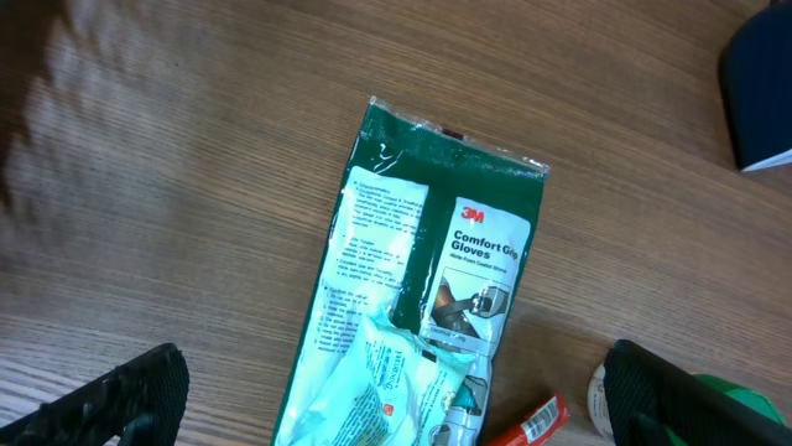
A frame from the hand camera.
hmm, the green glove packet at (421, 309)... left of my hand or right?
right
remaining TCP advance to the green glove packet at (421, 309)?
13.4 cm
